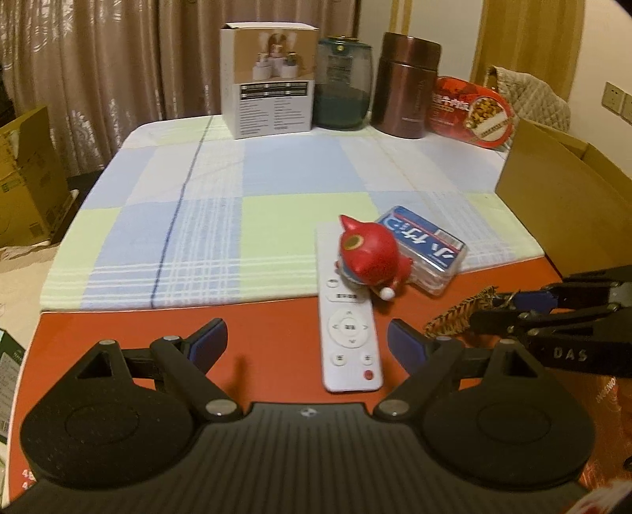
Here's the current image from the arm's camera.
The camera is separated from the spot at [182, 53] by 0.97 meters.
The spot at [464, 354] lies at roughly 0.09 meters from the camera.
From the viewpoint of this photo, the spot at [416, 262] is 0.23 meters away.
